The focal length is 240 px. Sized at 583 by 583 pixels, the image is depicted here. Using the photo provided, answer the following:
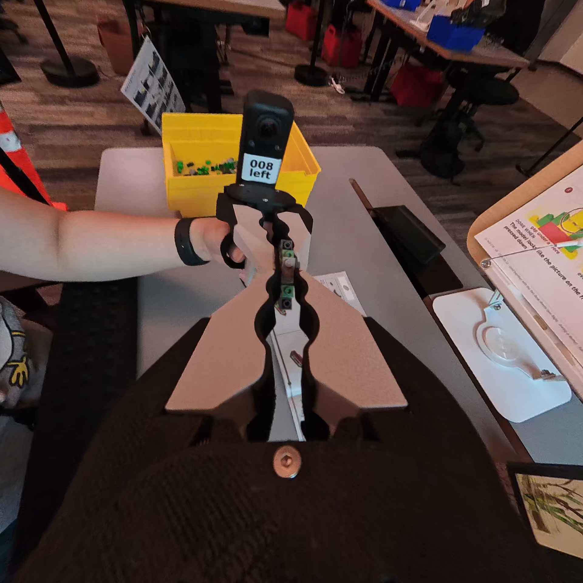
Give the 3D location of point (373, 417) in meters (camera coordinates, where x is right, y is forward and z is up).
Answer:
(0.021, 0.062, -0.032)

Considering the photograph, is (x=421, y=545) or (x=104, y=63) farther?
(x=104, y=63)

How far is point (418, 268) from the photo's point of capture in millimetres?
521

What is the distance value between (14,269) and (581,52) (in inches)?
337.22

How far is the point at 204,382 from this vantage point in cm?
7.1

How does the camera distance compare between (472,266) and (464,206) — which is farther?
(464,206)

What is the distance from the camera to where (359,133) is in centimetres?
229.6

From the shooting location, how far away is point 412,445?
5.6 cm

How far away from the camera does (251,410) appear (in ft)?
0.233

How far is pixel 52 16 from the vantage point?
2.618 metres

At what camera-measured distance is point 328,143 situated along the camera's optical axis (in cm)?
212.1

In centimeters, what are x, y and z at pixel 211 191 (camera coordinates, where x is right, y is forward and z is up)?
(-14.8, 45.3, 18.5)

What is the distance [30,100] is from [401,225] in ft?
9.190

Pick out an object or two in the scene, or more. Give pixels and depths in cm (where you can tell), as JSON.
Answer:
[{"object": "grey table", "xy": [394, 195], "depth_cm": 64.9}, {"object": "slim lego assembly", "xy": [286, 275]}, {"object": "yellow bin", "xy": [189, 148], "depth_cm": 56.1}, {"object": "instruction sheet", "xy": [536, 252], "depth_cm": 31.7}]

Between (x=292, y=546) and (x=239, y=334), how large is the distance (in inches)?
2.26

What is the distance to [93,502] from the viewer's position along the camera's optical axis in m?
0.048

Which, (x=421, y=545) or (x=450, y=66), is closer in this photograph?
(x=421, y=545)

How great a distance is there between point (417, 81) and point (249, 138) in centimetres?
336.2
